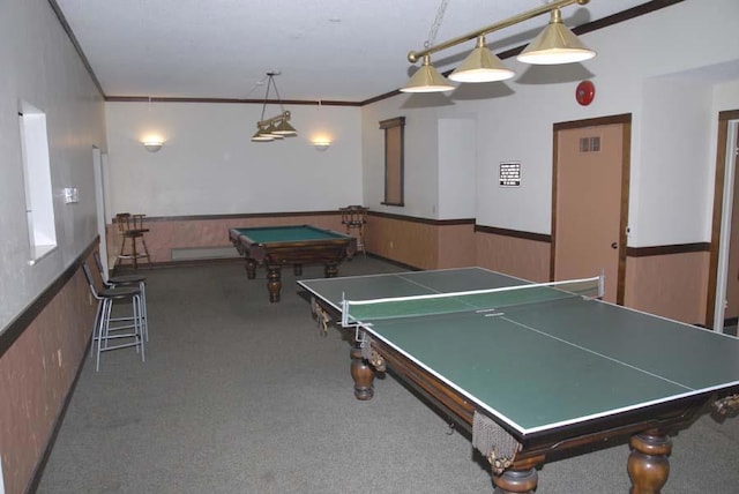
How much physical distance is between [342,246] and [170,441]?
12.5 ft

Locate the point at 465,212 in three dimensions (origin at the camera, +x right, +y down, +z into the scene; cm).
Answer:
(147, -52, 853)

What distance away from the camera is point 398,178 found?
31.5 ft

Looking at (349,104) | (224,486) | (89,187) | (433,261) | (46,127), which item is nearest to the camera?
(224,486)

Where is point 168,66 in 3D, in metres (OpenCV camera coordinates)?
(-2.55, -2.29, 7.08)

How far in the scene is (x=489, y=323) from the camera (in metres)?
3.01

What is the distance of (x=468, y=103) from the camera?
7539 millimetres

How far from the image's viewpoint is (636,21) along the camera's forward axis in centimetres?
489

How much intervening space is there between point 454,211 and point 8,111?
6.41 metres

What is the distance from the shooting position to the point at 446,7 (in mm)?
4711

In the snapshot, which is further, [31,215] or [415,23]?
[415,23]

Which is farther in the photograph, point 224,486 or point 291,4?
point 291,4

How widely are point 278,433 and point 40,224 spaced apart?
2236mm

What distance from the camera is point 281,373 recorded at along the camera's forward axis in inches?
181

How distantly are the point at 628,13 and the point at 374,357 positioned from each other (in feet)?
13.2

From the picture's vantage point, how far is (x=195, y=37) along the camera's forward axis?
5.60 m

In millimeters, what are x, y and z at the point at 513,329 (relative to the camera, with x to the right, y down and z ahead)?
(743, 427, 2889)

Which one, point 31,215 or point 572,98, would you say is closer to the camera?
point 31,215

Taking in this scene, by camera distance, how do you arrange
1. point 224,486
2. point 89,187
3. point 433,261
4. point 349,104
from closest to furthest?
point 224,486, point 89,187, point 433,261, point 349,104

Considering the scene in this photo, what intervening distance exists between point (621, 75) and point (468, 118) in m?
3.35

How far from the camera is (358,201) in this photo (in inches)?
445

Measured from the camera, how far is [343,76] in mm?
8047

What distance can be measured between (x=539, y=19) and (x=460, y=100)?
265cm
